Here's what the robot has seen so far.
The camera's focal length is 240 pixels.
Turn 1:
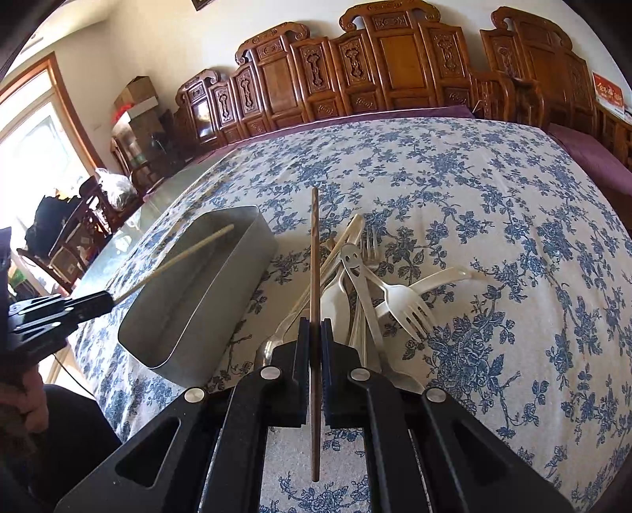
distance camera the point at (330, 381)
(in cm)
Approximately 7.7 cm.
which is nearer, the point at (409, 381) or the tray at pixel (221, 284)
The point at (409, 381).
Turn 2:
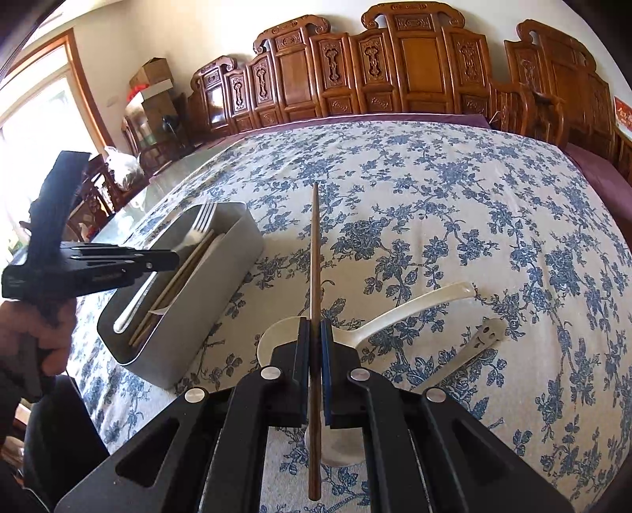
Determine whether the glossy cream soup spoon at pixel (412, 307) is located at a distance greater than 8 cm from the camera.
Yes.
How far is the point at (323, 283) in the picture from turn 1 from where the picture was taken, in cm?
Approximately 23.0 cm.
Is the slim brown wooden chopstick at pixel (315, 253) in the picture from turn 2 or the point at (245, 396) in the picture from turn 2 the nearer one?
The point at (245, 396) in the picture from turn 2.
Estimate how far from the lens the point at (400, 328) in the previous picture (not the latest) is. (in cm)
Approximately 17.9 cm.
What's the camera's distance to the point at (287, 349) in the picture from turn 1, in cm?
Approximately 9.6 cm.
